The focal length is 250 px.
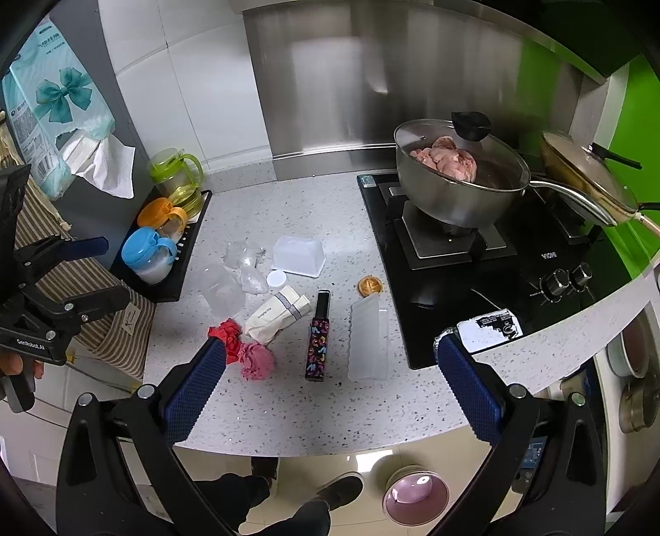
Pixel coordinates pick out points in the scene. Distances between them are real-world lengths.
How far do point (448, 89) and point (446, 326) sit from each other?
0.483 meters

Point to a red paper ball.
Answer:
[225,335]

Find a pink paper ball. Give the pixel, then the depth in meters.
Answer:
(258,361), 0.282 meters

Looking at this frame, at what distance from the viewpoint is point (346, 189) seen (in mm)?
524

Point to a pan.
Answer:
(585, 178)

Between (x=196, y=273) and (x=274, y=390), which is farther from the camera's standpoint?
(x=196, y=273)

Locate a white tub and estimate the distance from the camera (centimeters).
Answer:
(298,256), 37.4 centimeters

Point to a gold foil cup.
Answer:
(368, 286)

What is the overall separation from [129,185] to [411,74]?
1.768ft

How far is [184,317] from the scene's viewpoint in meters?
0.367

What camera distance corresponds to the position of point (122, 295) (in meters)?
0.130

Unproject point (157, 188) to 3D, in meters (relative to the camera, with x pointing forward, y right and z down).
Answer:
(0.441, -0.374, -0.172)

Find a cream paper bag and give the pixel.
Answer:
(276, 316)

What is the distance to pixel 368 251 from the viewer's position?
0.419m

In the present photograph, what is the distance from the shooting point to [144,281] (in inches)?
15.48

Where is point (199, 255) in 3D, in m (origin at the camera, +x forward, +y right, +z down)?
(0.447, -0.254, -0.024)

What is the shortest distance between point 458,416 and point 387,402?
9.8 cm

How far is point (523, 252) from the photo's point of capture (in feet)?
1.245

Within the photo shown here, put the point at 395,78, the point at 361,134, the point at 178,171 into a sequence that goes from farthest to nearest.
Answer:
the point at 361,134 → the point at 178,171 → the point at 395,78

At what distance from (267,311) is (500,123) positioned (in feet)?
2.253

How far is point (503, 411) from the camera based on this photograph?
57 mm

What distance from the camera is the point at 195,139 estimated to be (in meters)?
0.450
